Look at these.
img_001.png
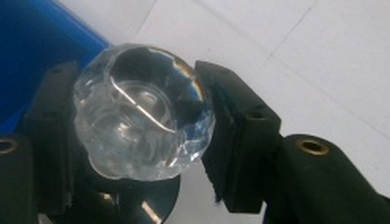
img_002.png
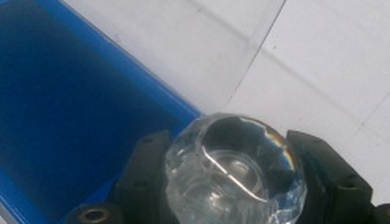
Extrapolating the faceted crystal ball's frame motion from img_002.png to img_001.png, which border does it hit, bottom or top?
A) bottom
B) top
B)
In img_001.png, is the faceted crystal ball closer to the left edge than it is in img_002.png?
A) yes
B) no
A)
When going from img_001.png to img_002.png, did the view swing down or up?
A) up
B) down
A)
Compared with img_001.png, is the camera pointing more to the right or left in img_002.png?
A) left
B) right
A)
